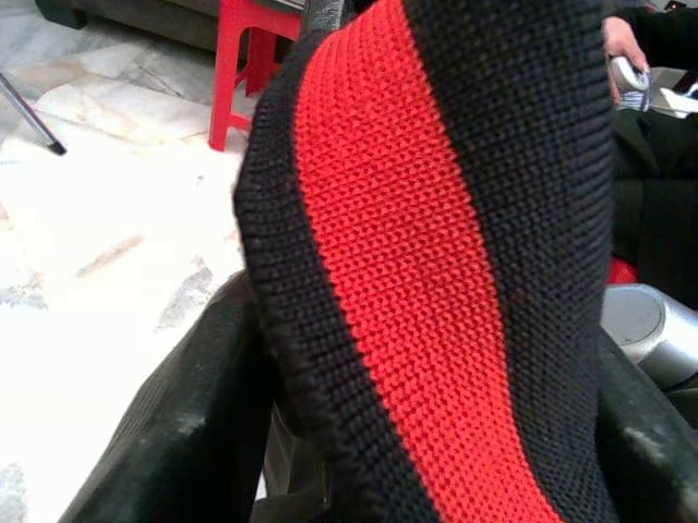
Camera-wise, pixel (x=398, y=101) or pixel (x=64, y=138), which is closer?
Pixel (x=398, y=101)
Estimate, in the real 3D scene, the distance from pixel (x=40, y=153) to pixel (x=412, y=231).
~132.5 cm
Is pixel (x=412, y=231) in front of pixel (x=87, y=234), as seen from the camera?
Yes
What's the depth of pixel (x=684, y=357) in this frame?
~31.1 cm
